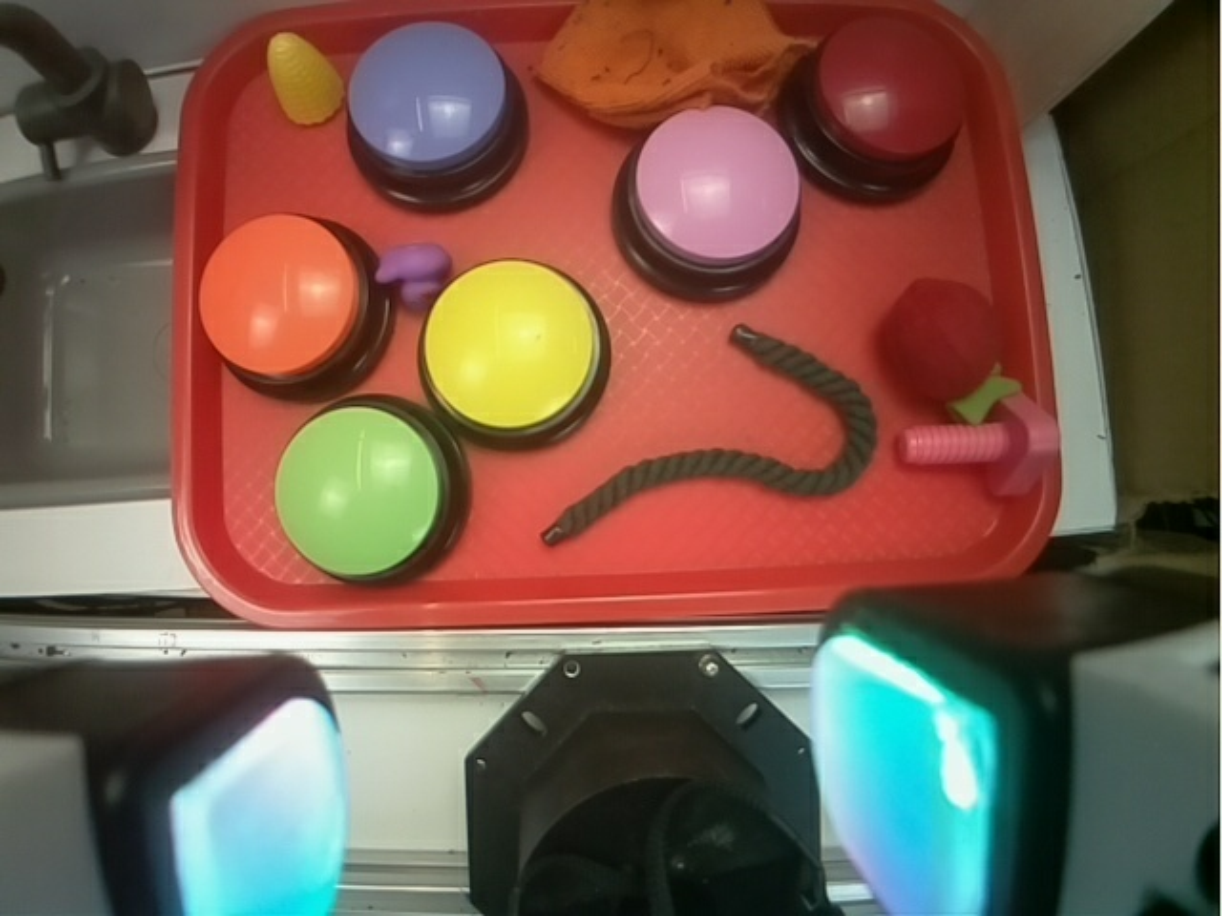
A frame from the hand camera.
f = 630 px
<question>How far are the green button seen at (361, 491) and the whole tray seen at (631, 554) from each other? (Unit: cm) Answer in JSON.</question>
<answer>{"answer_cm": 12.6}</answer>
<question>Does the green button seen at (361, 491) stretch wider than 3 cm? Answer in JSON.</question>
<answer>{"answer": true}</answer>
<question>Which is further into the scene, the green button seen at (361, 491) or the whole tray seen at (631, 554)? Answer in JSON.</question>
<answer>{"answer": "whole tray"}</answer>
